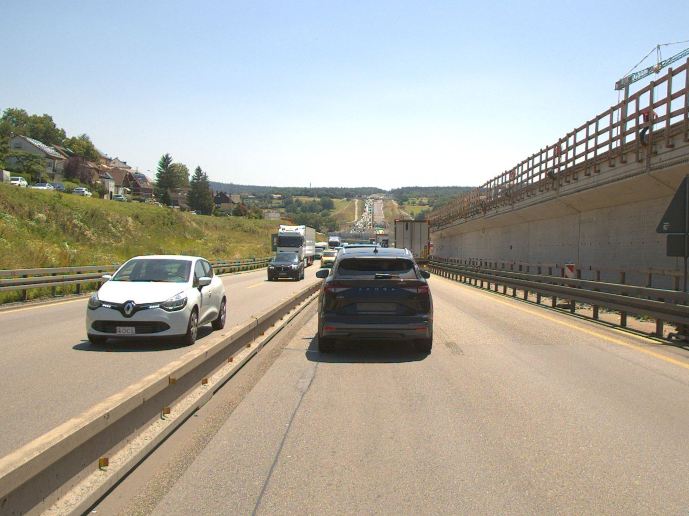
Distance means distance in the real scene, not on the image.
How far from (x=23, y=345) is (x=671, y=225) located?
11859 millimetres

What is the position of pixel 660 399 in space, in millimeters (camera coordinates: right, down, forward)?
(3411, 1458, 7570)

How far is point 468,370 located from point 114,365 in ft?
15.9

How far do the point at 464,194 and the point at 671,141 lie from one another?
136ft

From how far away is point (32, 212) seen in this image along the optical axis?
4768 centimetres

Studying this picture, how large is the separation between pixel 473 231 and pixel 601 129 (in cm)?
3820

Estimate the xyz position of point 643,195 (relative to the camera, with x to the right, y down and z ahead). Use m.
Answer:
(10.11, -2.00, 23.69)

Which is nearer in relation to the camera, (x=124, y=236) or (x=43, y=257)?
(x=43, y=257)

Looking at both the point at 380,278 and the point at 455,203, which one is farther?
the point at 455,203

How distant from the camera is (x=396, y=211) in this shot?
52.3 m

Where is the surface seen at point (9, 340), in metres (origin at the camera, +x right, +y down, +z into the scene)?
(-5.80, 1.36, 12.64)

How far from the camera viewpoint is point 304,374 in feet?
30.3

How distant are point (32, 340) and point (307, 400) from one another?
722 centimetres

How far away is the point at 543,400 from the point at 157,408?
13.2 ft

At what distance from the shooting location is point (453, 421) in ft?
21.8

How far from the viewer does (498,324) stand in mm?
15621

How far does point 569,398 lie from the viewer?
25.4 ft

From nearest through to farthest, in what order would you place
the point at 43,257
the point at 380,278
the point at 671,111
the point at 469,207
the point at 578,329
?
1. the point at 380,278
2. the point at 578,329
3. the point at 671,111
4. the point at 43,257
5. the point at 469,207

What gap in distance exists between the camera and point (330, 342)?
1066cm

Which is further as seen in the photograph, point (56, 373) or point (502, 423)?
point (56, 373)

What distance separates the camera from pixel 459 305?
21.6 m

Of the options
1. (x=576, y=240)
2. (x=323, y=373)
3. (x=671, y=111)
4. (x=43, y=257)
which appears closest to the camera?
(x=323, y=373)

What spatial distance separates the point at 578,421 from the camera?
6.59 meters
